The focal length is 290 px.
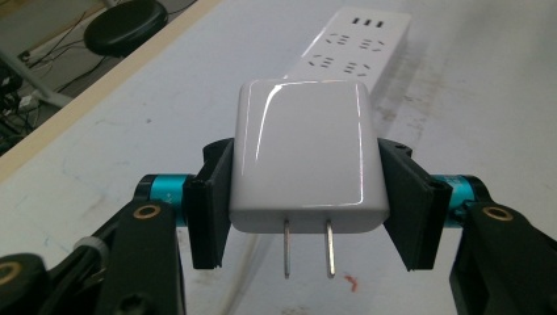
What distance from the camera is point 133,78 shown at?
0.385 metres

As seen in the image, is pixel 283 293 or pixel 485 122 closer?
pixel 283 293

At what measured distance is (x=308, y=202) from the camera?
88 millimetres

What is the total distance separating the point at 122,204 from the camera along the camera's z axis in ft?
0.863

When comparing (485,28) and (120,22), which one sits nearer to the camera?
(485,28)

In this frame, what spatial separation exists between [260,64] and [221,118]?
0.096 m

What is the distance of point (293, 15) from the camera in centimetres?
41.9

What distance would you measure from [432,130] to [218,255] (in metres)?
0.243

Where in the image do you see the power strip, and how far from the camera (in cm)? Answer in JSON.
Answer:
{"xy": [355, 45], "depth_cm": 30.3}

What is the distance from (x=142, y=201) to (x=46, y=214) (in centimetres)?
27.3

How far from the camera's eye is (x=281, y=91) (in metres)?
0.118

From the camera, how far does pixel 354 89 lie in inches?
4.61

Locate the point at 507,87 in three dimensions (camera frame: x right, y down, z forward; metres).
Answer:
(0.224, -0.069, 0.277)

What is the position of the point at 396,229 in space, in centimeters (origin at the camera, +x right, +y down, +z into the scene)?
(3.6, 2.2, 8.7)

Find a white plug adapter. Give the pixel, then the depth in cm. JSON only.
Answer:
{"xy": [305, 154], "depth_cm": 9.7}

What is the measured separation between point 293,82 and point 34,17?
2.072 metres

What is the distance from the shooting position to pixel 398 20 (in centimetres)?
32.0

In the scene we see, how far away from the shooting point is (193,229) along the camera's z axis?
0.078 metres

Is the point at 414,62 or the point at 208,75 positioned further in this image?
the point at 208,75
